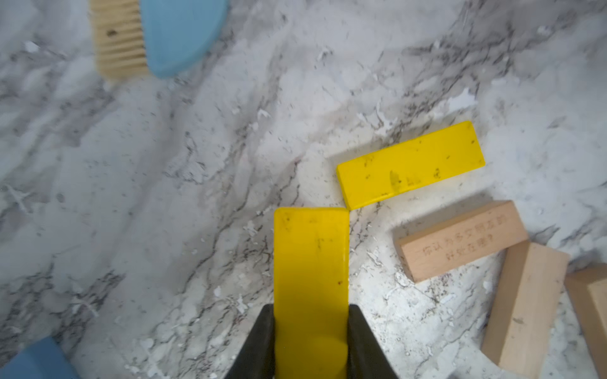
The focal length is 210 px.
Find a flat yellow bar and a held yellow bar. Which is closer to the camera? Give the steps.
Flat yellow bar: at (410, 165), depth ≈ 13.7 cm
Held yellow bar: at (310, 262), depth ≈ 7.5 cm
Comparison: 7.5 < 13.7
Closer to the camera: held yellow bar
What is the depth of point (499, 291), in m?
0.143
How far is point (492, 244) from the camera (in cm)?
13.4
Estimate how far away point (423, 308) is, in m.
0.147
